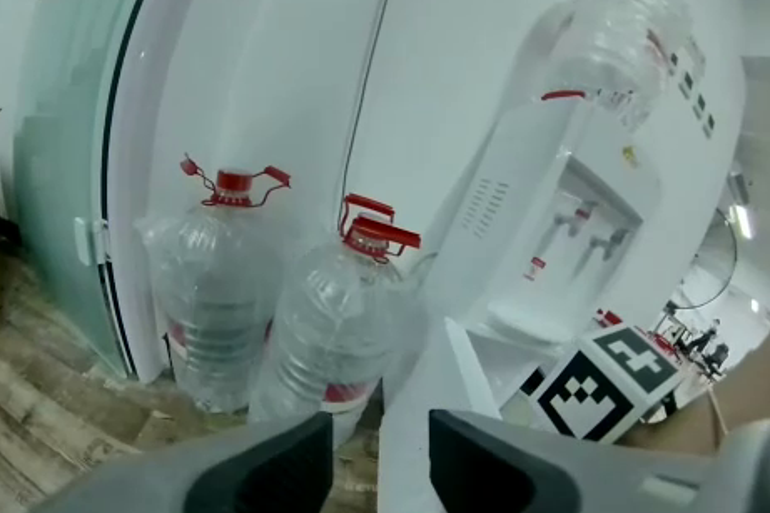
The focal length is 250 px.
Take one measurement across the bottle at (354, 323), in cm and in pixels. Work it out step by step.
True size ≈ 22.3 cm
Opposite edges: (279, 299), (398, 338)
Size in pixels = √((398 − 279)² + (338 − 299)²) = 125 px
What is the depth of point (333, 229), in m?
0.62
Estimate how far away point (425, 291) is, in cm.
70.3
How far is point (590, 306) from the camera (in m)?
0.47
